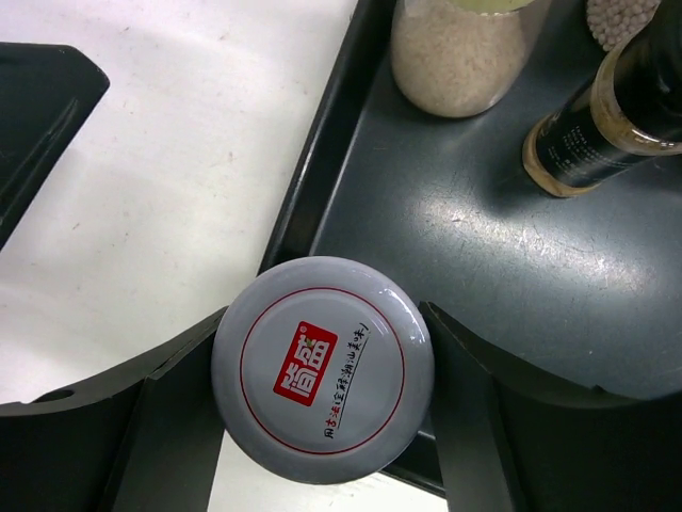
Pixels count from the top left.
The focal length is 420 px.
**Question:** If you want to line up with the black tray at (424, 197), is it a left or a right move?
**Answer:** Should be right.

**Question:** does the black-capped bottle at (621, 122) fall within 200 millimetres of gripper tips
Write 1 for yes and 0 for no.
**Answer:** 1

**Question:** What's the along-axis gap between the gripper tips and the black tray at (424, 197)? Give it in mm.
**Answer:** About 75 millimetres, forward only.

